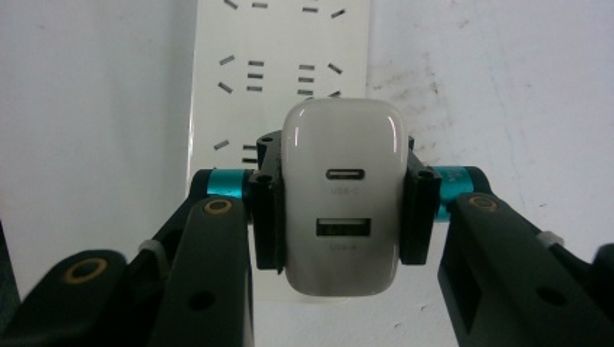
Prompt: Find the depth of the white charger @ (343,145). I need it in cm. Number only.
Response: 8.9

Prompt: The white charger @ (343,145): how long (cm)? Number only.
Response: 6.0

Prompt: 2 cm wide hole, the white charger @ (343,145) pass or not
(Y/N)
Response: N

